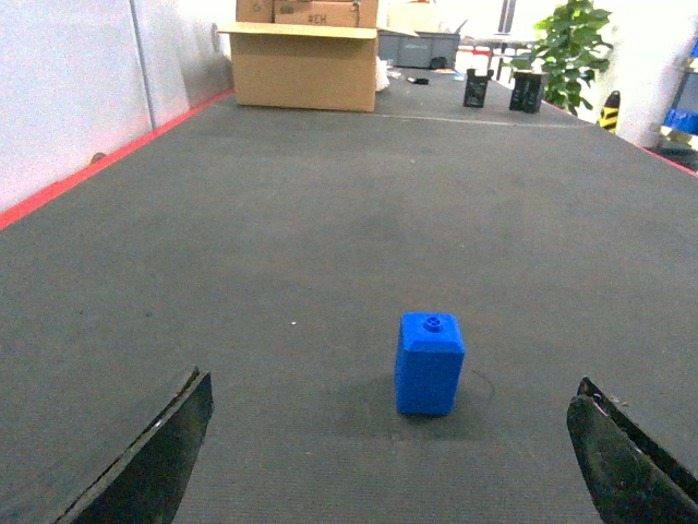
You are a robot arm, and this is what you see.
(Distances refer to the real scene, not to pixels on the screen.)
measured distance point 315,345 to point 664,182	91.0cm
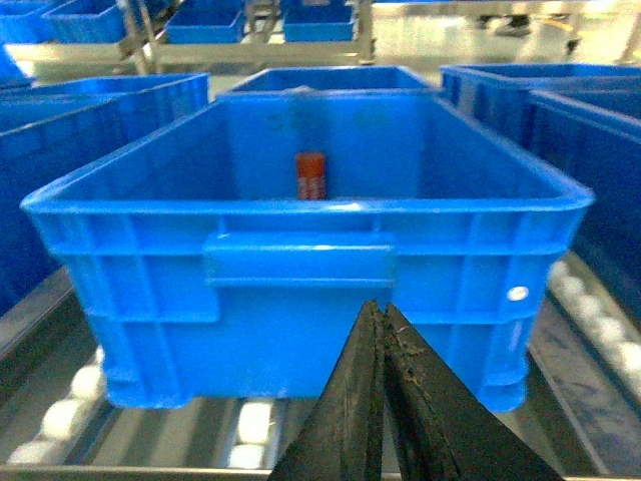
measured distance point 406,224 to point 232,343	13.1cm
